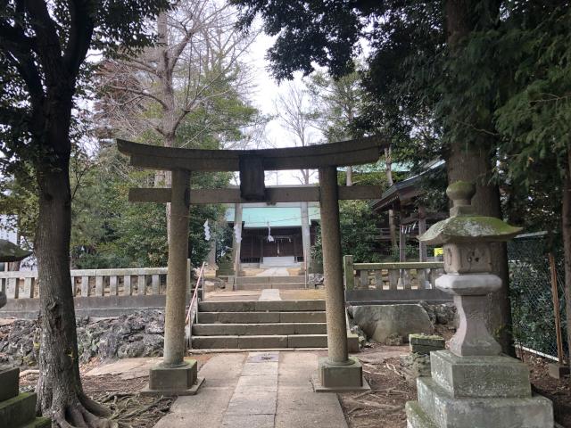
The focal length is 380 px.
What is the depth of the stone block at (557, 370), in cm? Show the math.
Opposite edges: (548, 371), (569, 371)
Actual size ≈ 30.8 cm
Apparent size = 569 - 548 = 21 px
Depth = focal length × actual size / apparent size = 380 × 30.8 / 21 = 557.3 cm
